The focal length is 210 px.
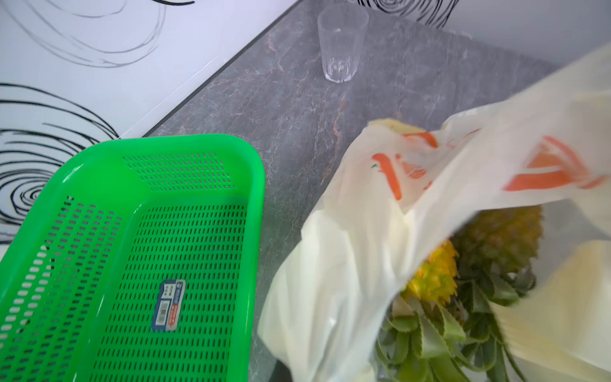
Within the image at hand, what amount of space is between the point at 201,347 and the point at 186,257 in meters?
0.106

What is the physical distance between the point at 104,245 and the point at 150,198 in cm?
7.9

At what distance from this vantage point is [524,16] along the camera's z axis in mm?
413

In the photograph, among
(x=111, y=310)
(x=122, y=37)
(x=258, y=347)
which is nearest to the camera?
(x=258, y=347)

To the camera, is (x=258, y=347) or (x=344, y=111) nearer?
(x=258, y=347)

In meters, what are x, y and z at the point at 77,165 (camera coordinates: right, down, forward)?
(-0.280, -0.032, 0.264)

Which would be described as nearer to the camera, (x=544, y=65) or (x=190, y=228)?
(x=190, y=228)

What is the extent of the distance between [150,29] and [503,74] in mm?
641

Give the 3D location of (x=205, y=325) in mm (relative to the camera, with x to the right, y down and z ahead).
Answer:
(-120, 151, 261)

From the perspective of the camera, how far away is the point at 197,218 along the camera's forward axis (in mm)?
320

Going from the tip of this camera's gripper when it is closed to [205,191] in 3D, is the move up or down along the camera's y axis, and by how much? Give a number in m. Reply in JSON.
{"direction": "up", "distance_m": 0.053}

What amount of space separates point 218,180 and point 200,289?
13.9cm

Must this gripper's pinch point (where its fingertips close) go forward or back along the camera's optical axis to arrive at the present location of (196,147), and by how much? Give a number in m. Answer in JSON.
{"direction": "forward", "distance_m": 0.170}

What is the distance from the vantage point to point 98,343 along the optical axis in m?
0.263

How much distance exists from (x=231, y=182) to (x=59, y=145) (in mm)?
301

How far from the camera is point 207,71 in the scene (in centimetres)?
47.9

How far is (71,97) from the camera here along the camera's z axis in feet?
1.098

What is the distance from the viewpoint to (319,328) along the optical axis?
0.249ft

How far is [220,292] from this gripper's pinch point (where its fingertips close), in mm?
221

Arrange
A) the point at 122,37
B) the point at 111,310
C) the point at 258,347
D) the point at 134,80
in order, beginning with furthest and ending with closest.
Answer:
the point at 134,80 → the point at 122,37 → the point at 111,310 → the point at 258,347

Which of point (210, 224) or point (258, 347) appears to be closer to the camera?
point (258, 347)

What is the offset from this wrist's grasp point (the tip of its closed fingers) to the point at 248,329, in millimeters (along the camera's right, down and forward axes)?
(-46, 57, 83)

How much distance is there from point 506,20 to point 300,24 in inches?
16.82

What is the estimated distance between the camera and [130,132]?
0.418 metres

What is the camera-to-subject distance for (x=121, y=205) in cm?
31.3

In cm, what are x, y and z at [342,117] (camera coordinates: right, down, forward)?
(7.0, -12.8, 38.5)

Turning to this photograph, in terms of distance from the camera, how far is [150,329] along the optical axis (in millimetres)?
267
